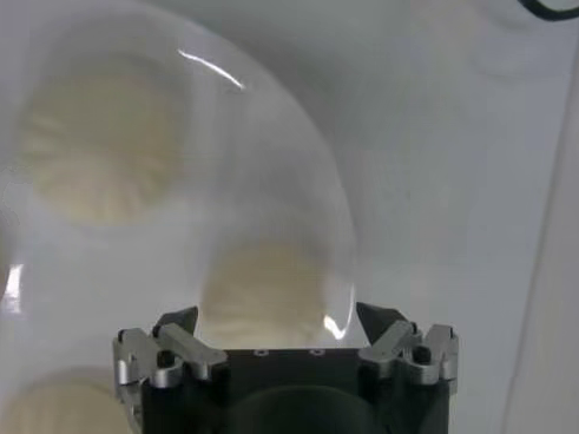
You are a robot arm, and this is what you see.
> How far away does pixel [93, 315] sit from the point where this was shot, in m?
Close to 0.223 m.
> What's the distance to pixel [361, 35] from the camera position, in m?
About 0.274 m.
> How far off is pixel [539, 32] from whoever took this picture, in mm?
The depth is 330 mm.
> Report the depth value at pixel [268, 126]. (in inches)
Pixel [268, 126] sits about 9.3 in away.
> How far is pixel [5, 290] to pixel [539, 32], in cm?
Roughly 42.7 cm in a straight line.
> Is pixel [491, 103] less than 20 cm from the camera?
Nope.
